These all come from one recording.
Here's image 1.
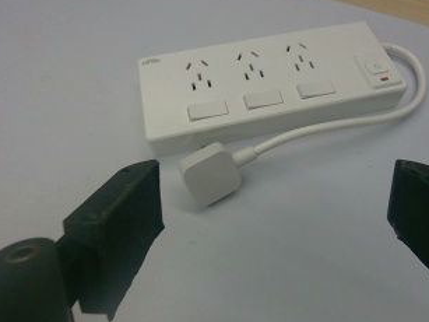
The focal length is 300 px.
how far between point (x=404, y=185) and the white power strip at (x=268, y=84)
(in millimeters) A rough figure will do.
Estimated: 171 mm.
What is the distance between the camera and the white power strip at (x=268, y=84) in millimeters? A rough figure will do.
About 241 mm.
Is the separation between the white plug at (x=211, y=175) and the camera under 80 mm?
No
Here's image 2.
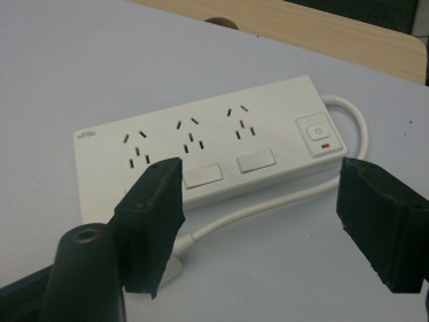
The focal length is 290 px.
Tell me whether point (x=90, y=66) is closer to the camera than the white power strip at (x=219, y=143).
No
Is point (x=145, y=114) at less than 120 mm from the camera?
No
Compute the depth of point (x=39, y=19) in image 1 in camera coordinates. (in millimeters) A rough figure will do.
Looks like 341 mm.
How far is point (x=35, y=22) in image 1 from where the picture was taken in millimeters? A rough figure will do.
The depth is 340 mm.
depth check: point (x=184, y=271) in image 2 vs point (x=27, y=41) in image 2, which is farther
I think point (x=27, y=41) in image 2.
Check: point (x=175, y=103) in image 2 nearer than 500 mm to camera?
Yes
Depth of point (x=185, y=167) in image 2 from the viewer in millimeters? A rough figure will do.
230 mm from the camera.
